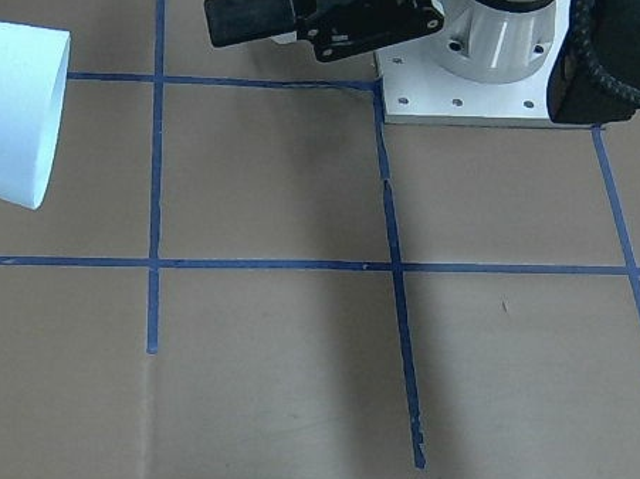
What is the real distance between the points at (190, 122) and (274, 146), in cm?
9.5
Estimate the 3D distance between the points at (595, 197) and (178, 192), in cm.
43.7
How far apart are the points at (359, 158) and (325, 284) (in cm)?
16.5
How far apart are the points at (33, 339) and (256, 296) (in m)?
0.214
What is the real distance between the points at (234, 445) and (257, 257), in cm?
20.7
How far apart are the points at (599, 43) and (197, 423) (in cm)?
60.1
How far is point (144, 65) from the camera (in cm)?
109.7
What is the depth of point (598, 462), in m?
0.882
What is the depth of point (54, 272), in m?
0.959
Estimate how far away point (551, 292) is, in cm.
97.8
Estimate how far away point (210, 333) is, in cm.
93.7
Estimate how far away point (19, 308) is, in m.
0.938
